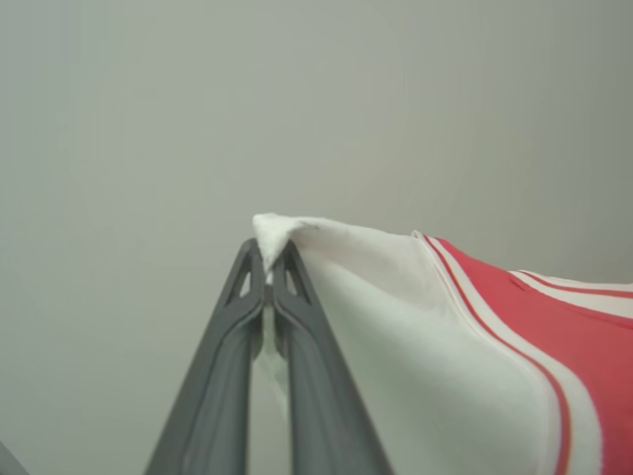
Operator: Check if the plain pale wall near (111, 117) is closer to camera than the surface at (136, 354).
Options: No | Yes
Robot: Yes
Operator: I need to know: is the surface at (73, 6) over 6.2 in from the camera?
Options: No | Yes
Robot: Yes
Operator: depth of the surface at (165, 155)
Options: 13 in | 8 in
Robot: 13 in
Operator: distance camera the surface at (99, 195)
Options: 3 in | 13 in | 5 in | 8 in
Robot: 13 in
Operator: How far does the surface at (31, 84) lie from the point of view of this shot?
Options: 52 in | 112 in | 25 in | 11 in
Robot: 11 in
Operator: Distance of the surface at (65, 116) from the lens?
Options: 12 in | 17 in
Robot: 12 in
